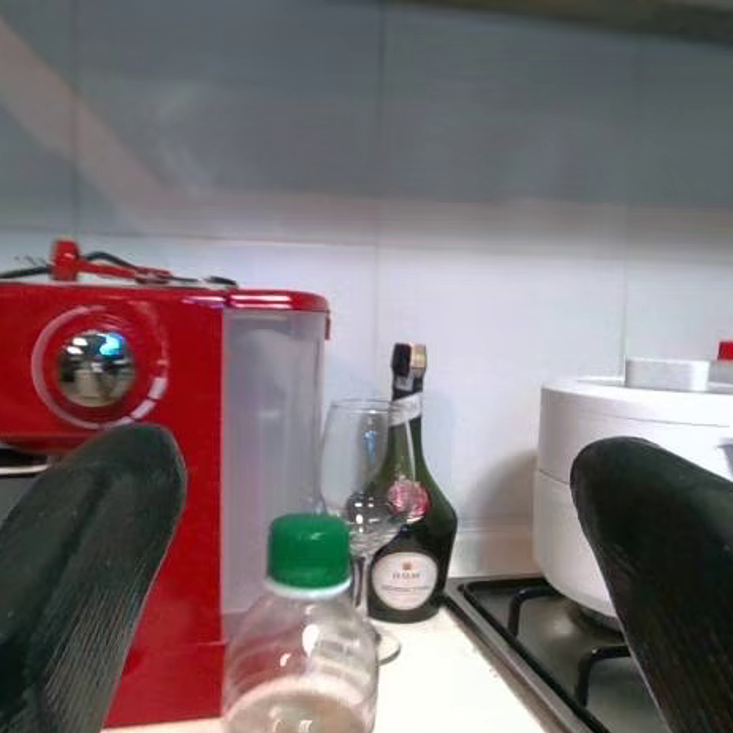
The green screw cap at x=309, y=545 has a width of 1.1 inches.
